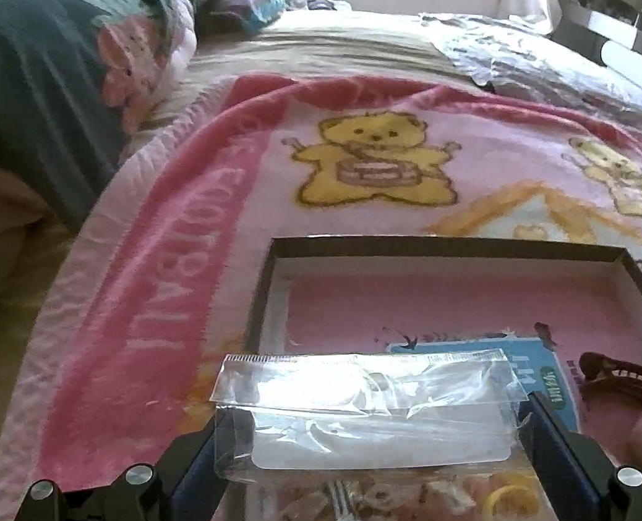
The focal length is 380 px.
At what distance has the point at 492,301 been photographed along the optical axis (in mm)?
262

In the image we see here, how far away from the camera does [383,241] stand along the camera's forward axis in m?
0.27

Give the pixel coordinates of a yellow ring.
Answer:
(496, 497)

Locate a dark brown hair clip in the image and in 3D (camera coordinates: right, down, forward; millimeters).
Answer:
(637, 389), at (209, 82, 178)

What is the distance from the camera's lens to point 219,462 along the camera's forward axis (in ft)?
0.28

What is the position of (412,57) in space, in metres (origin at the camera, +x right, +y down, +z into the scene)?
(0.191, -0.473, 0.773)

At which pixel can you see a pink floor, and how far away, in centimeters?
(456,303), 26.3 centimeters

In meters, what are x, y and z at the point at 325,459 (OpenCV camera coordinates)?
(0.000, 0.048, 0.084)

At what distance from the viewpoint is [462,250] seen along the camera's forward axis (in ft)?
0.89

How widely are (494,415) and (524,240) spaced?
21.1 centimetres

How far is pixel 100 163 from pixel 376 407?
348mm

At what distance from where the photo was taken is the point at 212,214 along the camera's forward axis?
0.35m

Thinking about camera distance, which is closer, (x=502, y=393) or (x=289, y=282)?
(x=502, y=393)

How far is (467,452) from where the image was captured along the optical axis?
8.4 cm

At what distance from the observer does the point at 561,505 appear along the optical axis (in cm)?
6.3

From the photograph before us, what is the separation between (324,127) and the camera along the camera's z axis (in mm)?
468

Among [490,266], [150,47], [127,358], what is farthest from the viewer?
[150,47]

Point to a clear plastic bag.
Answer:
(372,401)

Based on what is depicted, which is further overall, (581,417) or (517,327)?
(517,327)

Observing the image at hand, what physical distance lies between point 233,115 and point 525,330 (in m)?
0.41

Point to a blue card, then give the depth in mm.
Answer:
(545, 376), 210 mm

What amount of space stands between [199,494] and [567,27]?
2.94m
